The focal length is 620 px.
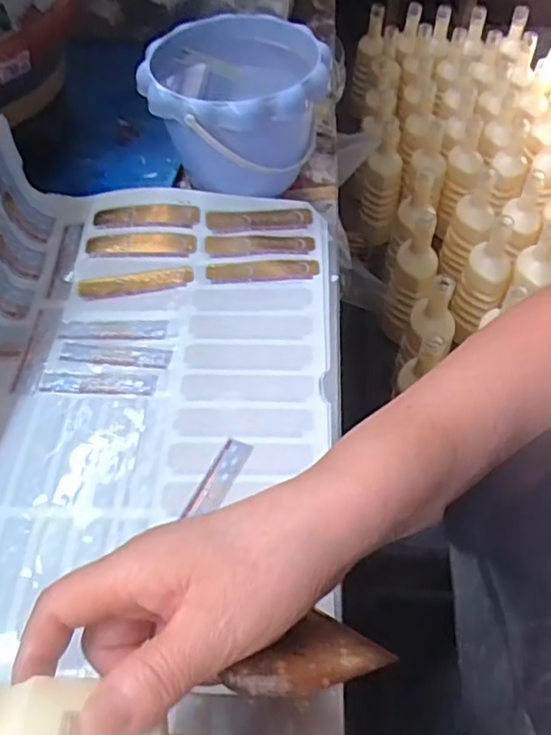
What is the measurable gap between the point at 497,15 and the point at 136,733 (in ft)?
8.815

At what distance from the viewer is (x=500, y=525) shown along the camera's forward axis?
0.253 metres

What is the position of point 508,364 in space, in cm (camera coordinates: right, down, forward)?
(11.5, -0.1, 30.8)

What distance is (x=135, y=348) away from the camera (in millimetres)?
470

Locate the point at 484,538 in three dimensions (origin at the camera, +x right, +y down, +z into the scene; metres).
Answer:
(0.088, 0.072, 0.261)

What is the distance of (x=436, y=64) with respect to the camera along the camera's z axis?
1.471m

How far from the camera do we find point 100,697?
215 millimetres

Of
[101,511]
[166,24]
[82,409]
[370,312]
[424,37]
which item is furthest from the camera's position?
[424,37]

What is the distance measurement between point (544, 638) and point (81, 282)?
1.385 feet

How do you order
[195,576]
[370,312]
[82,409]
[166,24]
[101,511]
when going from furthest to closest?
[370,312]
[166,24]
[82,409]
[101,511]
[195,576]

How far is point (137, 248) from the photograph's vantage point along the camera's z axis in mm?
521

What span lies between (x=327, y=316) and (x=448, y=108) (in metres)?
1.084

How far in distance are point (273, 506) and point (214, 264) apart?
309mm

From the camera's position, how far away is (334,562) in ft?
0.792

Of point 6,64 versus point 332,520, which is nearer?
point 332,520

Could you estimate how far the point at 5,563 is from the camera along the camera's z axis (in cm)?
37.3

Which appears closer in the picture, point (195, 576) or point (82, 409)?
point (195, 576)

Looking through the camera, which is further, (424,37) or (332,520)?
(424,37)

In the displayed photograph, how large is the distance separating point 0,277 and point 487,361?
1.208 ft

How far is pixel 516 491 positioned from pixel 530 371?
0.239 feet

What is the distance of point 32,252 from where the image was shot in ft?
1.722

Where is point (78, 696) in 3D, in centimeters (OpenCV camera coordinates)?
(-7.2, 12.0, 22.8)

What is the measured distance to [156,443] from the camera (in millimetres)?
419
